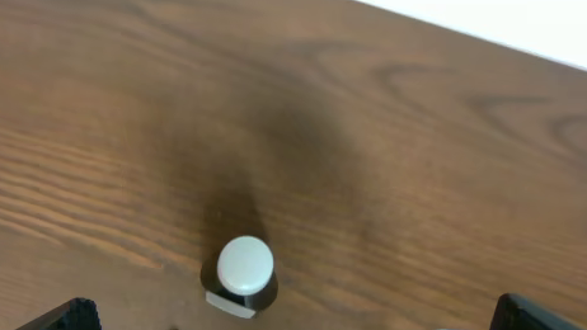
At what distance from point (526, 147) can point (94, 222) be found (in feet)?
1.388

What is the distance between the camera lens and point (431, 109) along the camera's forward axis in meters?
0.434

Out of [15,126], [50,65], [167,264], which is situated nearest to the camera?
[167,264]

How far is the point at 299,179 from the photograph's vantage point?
37.2 centimetres

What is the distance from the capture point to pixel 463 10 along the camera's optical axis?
0.470 metres

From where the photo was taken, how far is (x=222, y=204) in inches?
13.72

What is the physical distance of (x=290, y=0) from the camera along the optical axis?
18.22 inches

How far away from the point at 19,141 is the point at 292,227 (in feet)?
0.786

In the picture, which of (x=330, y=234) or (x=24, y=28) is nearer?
(x=330, y=234)

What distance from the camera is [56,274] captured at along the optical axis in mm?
301

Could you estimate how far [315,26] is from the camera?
453 mm

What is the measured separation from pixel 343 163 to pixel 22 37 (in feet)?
1.058

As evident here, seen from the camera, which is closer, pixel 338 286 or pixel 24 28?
pixel 338 286

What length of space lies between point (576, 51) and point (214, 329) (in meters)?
0.499

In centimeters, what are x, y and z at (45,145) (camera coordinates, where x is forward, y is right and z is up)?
(34.1, -20.8, 1.6)

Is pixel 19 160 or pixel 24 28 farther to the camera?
pixel 24 28

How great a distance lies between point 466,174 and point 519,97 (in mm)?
131

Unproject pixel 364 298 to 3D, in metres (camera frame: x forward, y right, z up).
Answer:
(0.337, 0.058, -0.110)

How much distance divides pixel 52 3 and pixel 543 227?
0.527 meters

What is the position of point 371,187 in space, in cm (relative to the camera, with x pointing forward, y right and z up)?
(38.2, 7.2, -2.1)

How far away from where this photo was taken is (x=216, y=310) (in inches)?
12.29

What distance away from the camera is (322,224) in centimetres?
35.8

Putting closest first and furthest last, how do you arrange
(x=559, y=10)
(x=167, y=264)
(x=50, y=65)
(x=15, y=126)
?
(x=167, y=264), (x=15, y=126), (x=50, y=65), (x=559, y=10)
